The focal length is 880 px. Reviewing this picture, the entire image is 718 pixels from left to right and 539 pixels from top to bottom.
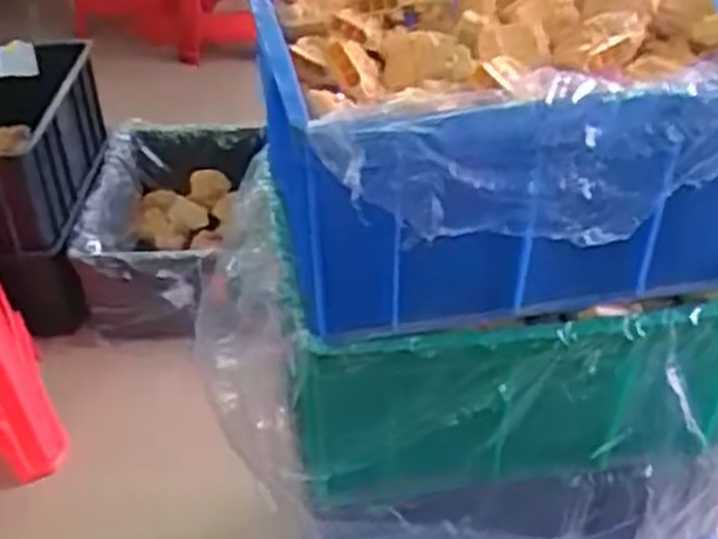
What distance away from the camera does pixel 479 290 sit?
785 mm

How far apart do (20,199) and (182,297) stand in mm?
327

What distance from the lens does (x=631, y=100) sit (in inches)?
26.70

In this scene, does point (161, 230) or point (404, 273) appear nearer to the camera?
point (404, 273)

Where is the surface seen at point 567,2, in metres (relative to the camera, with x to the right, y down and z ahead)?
(0.204, -0.262, 0.860)

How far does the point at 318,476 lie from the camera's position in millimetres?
846

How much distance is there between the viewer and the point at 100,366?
5.310 feet

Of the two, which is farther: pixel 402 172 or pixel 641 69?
pixel 641 69

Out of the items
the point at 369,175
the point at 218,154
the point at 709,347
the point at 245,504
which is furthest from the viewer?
the point at 218,154

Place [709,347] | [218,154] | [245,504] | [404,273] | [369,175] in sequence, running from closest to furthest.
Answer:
[369,175] → [404,273] → [709,347] → [245,504] → [218,154]

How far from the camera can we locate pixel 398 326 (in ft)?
2.66

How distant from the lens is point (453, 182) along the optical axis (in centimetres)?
66.4

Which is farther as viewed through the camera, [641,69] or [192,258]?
[192,258]

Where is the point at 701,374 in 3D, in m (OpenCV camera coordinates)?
(0.329, 0.101, 0.859)

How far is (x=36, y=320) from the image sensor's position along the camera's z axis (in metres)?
1.65

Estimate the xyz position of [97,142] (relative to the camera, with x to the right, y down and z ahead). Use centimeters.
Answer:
(-53.0, -25.8, 175.3)

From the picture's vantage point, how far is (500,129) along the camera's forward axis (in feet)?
2.19

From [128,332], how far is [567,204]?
114.2cm

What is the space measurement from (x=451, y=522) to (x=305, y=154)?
450 mm

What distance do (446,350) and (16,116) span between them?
125.9 centimetres

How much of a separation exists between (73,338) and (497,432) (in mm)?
1064

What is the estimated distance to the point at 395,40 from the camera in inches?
34.28

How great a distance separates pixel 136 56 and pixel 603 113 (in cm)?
192.4
